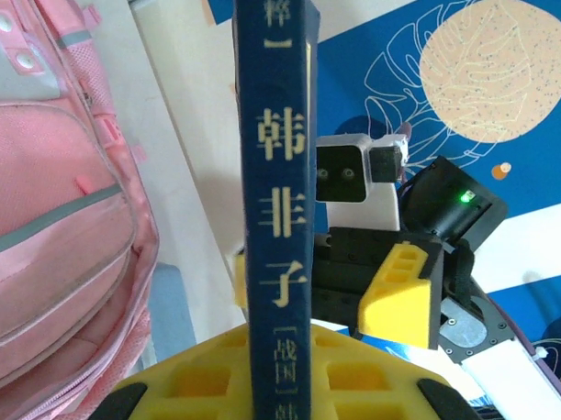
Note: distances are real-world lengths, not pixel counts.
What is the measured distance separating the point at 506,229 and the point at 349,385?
2.294 ft

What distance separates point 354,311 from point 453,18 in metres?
0.599

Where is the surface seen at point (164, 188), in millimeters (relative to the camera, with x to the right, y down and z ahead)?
(-185, -34, 573)

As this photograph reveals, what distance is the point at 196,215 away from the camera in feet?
2.108

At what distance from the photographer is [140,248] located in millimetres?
357

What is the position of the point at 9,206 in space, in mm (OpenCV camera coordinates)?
(-186, -2, 243)

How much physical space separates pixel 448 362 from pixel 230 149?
53.5 centimetres

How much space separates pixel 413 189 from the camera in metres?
0.300

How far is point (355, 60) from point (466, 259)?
0.476 meters

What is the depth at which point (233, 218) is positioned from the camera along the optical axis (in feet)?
2.430

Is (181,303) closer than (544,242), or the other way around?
(181,303)

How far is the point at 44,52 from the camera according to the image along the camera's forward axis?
0.335 m

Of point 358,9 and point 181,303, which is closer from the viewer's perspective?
point 181,303

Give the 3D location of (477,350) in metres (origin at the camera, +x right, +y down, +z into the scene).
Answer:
(0.169, 0.121, 0.310)

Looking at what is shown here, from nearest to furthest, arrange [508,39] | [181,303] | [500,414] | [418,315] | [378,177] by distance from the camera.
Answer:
[418,315]
[378,177]
[500,414]
[181,303]
[508,39]

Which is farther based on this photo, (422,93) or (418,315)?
(422,93)

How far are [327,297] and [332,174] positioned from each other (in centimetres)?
8.4

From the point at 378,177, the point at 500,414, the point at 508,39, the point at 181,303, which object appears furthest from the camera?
the point at 508,39

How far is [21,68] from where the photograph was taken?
11.99 inches

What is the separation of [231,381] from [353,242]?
18.8 centimetres

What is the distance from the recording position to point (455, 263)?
296 mm

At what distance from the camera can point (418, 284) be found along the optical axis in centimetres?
16.8

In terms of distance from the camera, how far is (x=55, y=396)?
229 mm
